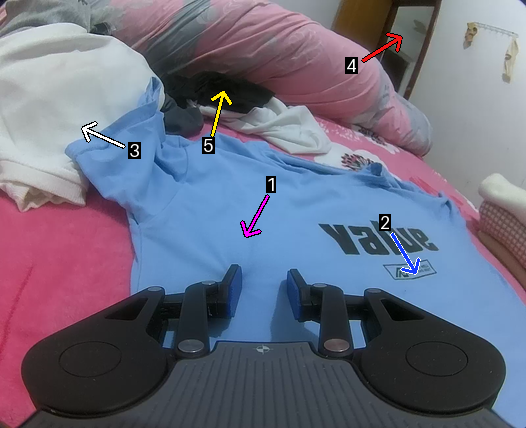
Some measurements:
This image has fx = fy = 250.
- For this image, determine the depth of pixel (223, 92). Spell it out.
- thirty-eight centimetres
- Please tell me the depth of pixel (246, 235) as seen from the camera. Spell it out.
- nineteen centimetres
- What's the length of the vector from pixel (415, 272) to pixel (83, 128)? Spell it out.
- thirty-five centimetres
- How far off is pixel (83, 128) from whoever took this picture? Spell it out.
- eighteen centimetres
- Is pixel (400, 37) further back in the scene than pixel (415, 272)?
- yes
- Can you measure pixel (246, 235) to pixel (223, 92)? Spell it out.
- thirty centimetres
